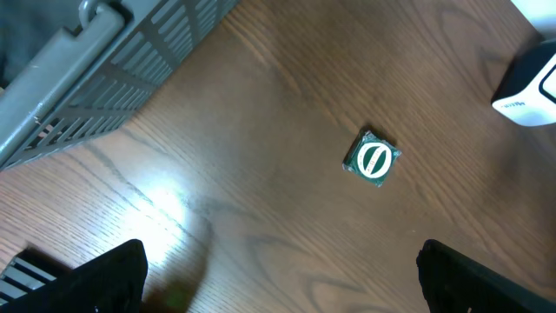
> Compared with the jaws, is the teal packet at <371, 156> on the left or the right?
The teal packet at <371, 156>? right.
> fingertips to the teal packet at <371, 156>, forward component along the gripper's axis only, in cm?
Approximately 30.0 centimetres.
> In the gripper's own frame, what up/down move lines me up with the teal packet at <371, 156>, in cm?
Move 10.9 centimetres down.
